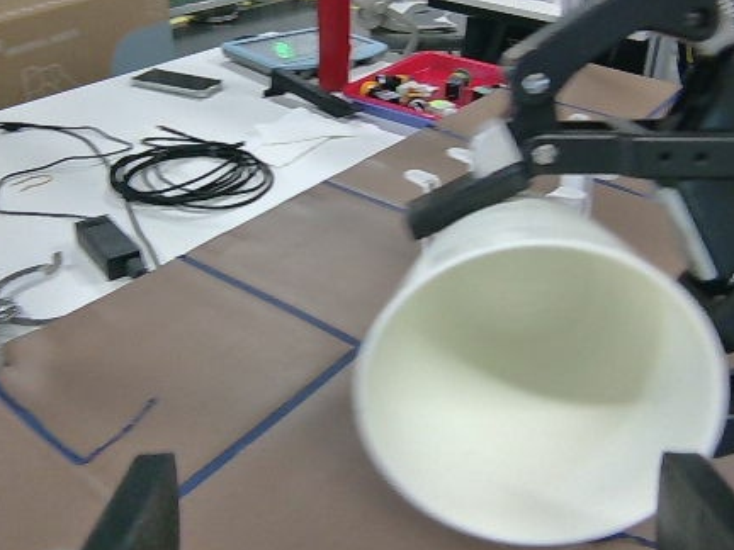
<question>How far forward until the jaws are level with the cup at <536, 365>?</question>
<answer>~7.6 cm</answer>
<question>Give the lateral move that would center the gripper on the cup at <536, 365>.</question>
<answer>3.8 cm to the right</answer>
